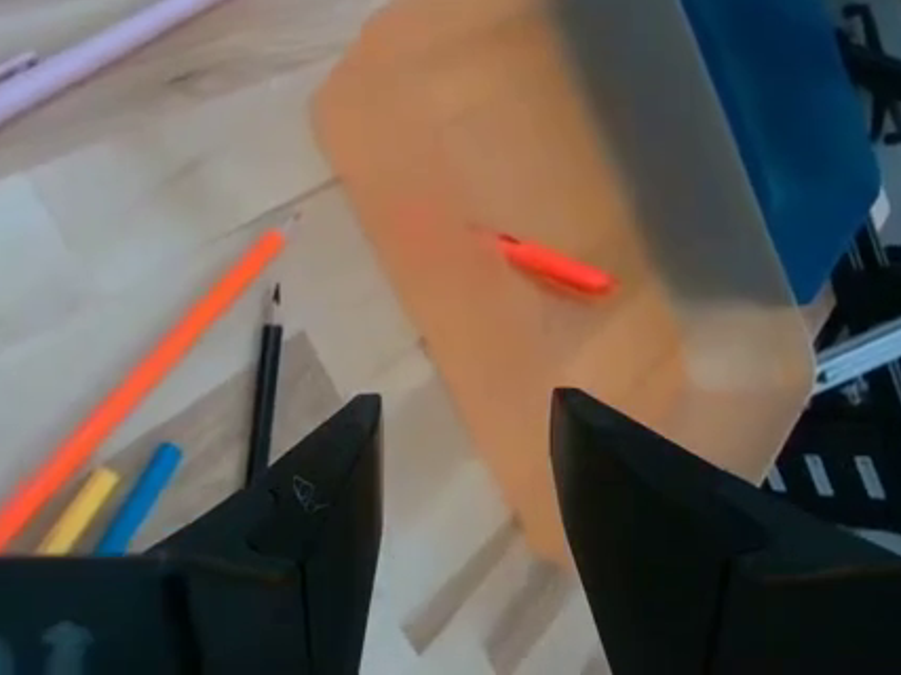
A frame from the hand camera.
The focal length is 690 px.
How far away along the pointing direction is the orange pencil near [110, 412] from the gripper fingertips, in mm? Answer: 84
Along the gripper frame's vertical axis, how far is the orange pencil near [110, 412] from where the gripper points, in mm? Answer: 46 down
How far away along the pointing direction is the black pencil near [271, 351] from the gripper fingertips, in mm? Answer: 122
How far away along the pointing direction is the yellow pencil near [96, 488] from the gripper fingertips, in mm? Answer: 70
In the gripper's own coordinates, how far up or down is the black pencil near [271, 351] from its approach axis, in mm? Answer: 43 down
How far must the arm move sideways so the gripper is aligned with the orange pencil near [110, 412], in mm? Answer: 98 to the left
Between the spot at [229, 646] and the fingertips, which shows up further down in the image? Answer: the spot at [229, 646]
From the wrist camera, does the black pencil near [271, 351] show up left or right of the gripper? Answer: left
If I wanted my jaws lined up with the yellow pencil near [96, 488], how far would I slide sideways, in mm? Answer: 99 to the left
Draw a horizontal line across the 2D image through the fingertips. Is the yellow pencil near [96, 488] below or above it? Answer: below
